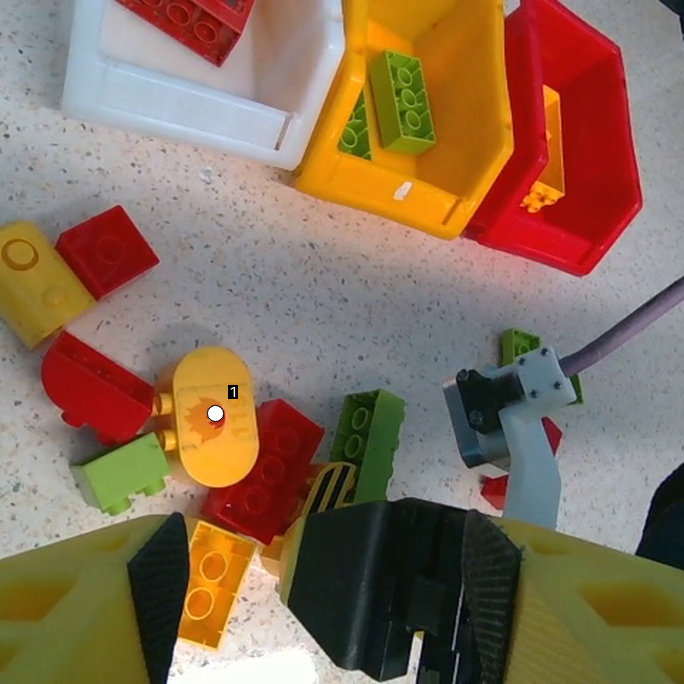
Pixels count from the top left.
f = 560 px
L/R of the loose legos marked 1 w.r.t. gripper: Left
